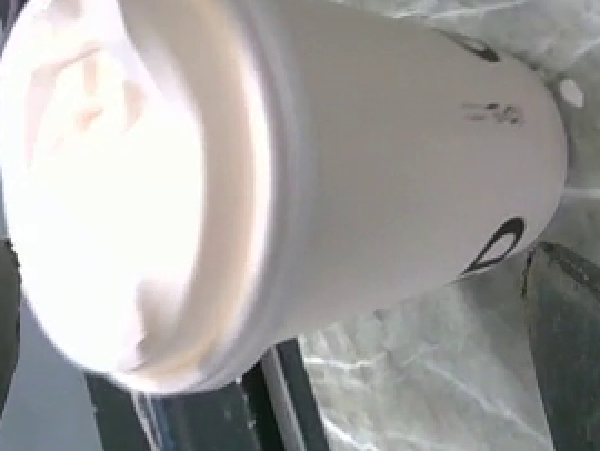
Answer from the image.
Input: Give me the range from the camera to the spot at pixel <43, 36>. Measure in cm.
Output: 17.3 cm
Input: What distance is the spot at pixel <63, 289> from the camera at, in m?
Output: 0.174 m
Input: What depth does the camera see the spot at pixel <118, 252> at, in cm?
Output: 16.0 cm
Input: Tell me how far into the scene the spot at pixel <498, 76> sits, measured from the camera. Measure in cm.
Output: 20.5 cm
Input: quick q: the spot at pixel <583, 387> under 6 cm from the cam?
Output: no
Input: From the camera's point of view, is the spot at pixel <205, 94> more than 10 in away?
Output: no
